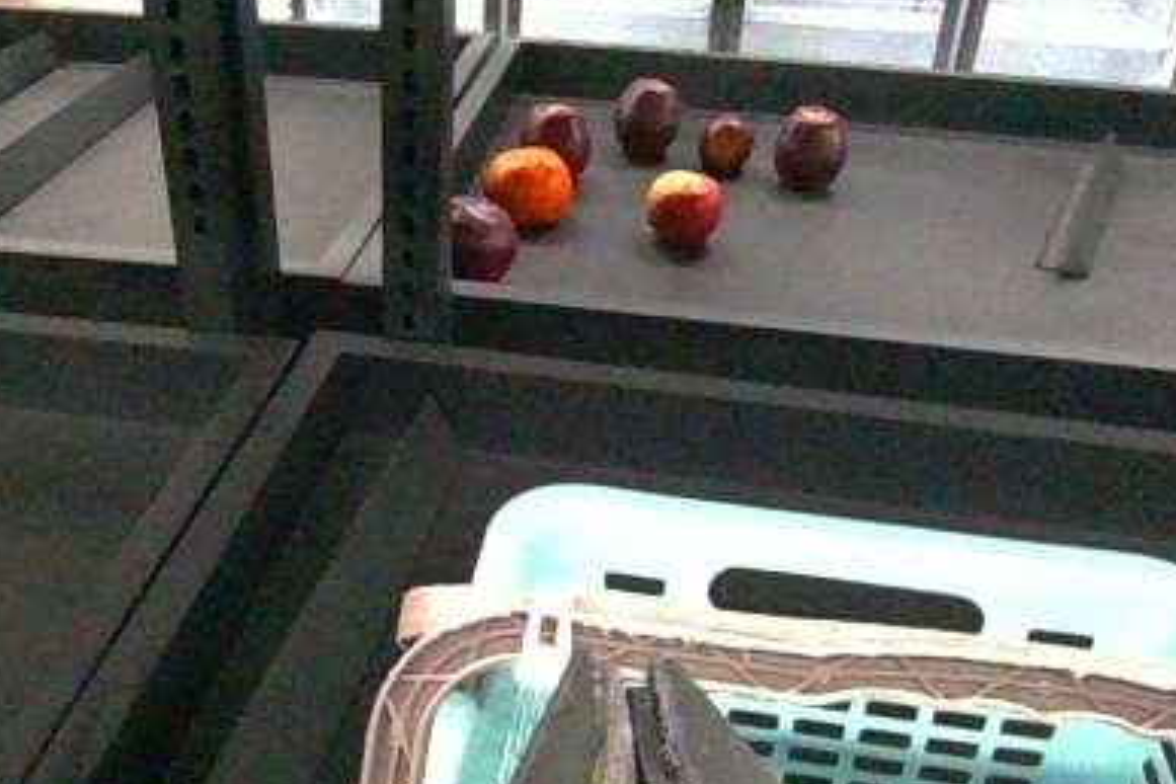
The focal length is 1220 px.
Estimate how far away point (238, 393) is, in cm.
84.4
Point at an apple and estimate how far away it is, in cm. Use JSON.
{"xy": [682, 202], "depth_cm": 120.6}
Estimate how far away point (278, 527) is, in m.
0.773
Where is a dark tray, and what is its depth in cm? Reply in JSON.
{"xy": [384, 457], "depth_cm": 87.5}
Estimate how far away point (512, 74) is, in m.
1.580
